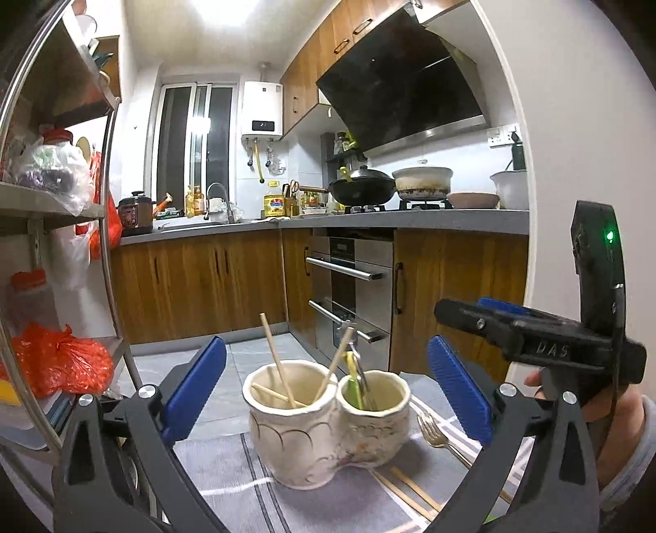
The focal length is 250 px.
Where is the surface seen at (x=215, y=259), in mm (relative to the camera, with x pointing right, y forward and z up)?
(-673, 1452, 61)

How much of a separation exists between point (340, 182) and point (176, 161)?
160.0 centimetres

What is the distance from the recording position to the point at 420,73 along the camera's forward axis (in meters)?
0.795

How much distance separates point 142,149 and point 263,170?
106.6cm

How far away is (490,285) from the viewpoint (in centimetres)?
42.9

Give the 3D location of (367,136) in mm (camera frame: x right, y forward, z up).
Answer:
(254, 1365, 807)

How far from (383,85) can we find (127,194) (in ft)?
6.138

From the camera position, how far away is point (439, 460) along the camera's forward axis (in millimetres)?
211

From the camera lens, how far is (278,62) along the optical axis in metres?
1.757

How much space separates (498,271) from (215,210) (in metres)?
1.905

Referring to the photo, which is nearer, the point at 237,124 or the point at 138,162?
the point at 138,162

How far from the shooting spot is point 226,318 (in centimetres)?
153.0

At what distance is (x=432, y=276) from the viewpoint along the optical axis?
57.5 centimetres

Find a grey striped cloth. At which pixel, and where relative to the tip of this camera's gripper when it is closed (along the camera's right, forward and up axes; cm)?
[230,472], offset (-11.0, 7.5, -19.9)

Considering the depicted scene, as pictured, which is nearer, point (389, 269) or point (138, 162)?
point (389, 269)

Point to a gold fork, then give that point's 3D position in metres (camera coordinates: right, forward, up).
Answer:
[434,431], at (0.144, 0.261, -0.213)

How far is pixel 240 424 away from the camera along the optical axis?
0.853 metres

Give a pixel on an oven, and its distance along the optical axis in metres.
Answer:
[348, 287], 0.945 metres

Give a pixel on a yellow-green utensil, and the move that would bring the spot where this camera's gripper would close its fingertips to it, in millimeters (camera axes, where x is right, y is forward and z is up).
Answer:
(352, 383), offset (30, 126, -91)

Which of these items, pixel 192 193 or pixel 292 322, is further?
pixel 192 193

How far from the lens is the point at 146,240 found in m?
1.216
